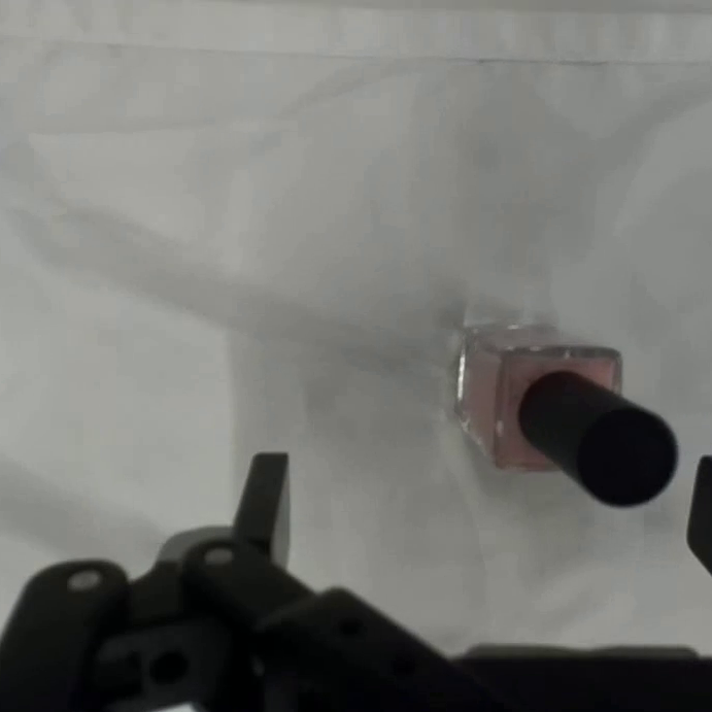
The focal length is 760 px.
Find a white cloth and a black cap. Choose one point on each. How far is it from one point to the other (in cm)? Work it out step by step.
White cloth: pixel (106, 235), depth ~ 19.3 cm
Black cap: pixel (601, 436), depth ~ 12.7 cm
Offset in the image plane ~ 11.4 cm
Depth offset = 19.3 - 12.7 = 6.6 cm
Distance = sqrt(offset in the image plane**2 + depth offset**2) = sqrt(11.4**2 + 6.6**2) = 13.2 cm
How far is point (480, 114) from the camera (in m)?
0.19
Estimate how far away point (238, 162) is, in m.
0.19
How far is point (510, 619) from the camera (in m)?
0.22
